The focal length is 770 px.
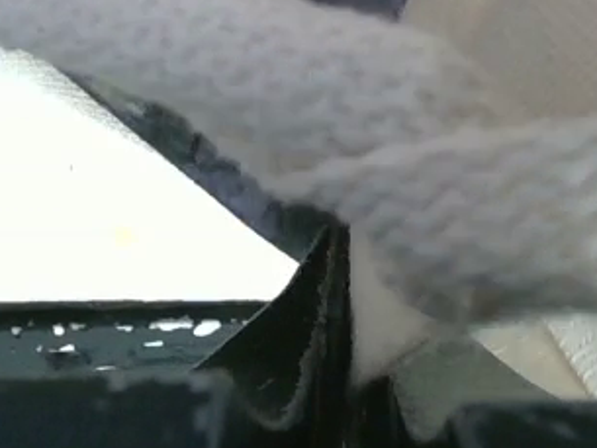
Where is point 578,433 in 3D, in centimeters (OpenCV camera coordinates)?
(1.2, 0.9, 3.3)

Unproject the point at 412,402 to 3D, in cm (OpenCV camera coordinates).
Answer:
(1.1, 1.7, 7.5)

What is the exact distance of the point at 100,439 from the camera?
34mm

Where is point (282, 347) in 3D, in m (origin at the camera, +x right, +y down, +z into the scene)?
(-0.002, 0.014, 0.093)

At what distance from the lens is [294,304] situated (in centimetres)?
10.8

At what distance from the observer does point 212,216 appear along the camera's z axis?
30.9 centimetres

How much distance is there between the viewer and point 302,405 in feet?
0.238

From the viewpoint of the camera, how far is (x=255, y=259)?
0.332 meters

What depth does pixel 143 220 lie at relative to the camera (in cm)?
29.2

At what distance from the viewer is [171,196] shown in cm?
29.5

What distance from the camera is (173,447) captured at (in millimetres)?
34

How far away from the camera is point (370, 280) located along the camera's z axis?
99 millimetres
